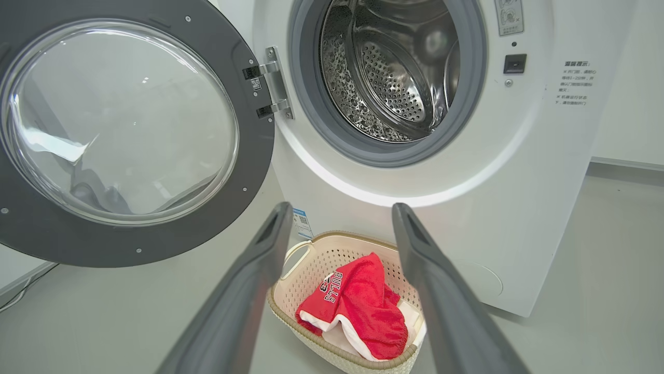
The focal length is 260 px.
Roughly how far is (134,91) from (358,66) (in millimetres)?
572

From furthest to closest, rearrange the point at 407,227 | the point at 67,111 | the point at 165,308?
the point at 165,308, the point at 67,111, the point at 407,227

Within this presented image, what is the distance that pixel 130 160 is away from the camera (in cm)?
31.9

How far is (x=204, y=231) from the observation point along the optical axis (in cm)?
45.8

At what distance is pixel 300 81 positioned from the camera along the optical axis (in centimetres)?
45.8

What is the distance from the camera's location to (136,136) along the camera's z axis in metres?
0.316

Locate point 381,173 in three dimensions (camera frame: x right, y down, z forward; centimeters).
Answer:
(9.2, -2.5, 46.7)

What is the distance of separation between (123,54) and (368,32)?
578 mm

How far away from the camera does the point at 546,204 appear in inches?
12.41

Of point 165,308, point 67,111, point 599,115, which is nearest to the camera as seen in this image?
point 599,115

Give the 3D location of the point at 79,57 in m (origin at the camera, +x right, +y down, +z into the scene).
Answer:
(-0.285, -0.147, 0.273)

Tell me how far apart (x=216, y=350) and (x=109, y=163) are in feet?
1.204

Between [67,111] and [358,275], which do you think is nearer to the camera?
[67,111]

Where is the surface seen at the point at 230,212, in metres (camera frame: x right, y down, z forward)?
(-0.188, 0.049, 0.479)

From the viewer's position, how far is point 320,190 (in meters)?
0.565

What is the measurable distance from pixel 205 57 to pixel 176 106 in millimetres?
104

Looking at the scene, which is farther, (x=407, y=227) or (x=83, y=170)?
(x=83, y=170)

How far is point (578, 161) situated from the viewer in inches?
10.68

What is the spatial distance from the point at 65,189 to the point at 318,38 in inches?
17.44

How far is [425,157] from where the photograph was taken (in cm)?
39.4

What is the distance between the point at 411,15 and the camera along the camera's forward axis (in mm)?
563

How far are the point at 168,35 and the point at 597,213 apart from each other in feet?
3.273

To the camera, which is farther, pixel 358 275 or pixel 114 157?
pixel 358 275
